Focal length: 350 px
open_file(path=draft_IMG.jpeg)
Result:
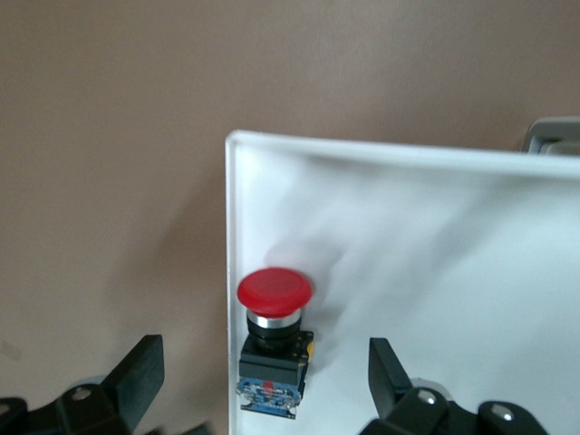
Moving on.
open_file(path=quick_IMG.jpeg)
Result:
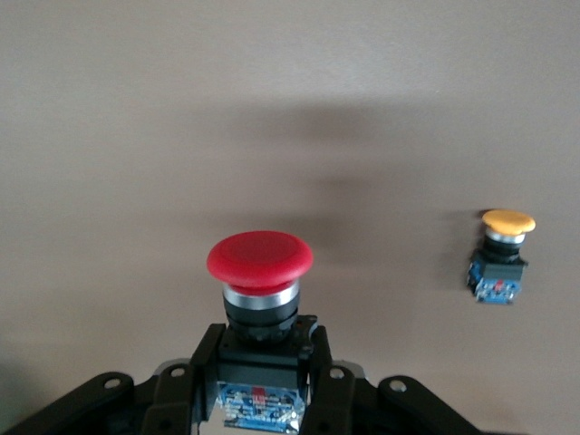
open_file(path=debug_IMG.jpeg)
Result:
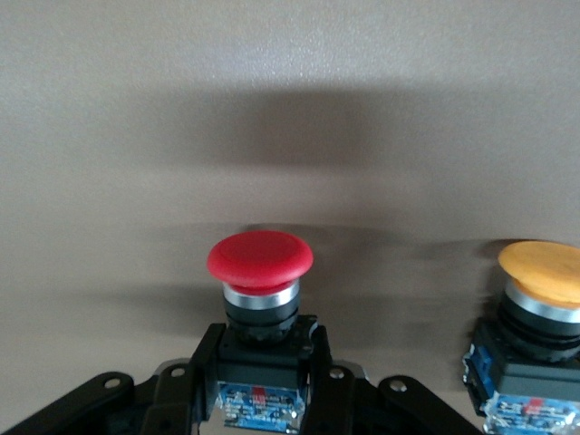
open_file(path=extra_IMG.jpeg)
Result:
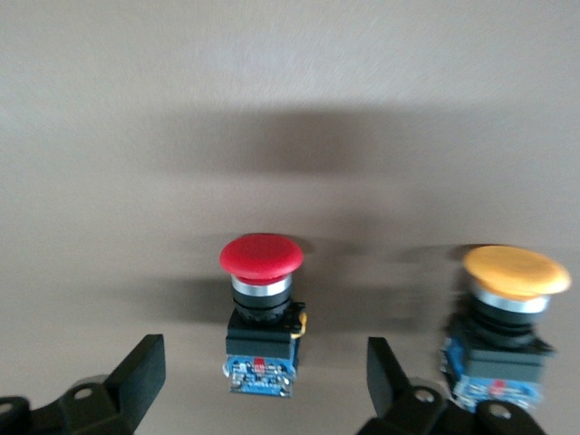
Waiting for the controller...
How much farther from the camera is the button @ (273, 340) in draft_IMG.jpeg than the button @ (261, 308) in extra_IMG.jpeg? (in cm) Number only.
2.6

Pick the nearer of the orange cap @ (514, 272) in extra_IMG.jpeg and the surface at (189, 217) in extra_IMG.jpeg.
orange cap @ (514, 272) in extra_IMG.jpeg

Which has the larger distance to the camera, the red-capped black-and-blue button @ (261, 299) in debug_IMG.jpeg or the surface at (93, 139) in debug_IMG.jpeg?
surface at (93, 139) in debug_IMG.jpeg

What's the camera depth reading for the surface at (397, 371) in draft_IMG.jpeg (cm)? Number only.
12.0

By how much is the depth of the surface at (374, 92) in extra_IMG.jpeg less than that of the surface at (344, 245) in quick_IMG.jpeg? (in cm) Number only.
18.1

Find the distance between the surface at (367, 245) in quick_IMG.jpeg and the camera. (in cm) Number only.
33.8

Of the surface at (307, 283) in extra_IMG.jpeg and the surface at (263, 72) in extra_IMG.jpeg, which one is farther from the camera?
surface at (307, 283) in extra_IMG.jpeg

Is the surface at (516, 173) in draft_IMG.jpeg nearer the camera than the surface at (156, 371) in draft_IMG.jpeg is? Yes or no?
No.

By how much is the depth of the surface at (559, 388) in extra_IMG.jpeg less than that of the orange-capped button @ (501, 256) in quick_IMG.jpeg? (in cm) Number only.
10.4

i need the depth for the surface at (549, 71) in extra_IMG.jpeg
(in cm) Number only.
15.0

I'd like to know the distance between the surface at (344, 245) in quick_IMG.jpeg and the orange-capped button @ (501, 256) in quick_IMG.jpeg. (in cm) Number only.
13.5

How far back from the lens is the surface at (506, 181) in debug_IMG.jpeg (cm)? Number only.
14.2

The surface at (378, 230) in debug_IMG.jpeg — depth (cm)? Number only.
15.5

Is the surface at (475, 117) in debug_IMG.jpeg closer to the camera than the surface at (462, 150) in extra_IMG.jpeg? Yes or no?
Yes.

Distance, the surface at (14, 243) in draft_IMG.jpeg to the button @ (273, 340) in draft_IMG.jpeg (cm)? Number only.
39.3

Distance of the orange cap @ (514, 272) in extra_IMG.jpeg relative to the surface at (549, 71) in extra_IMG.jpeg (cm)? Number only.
8.8

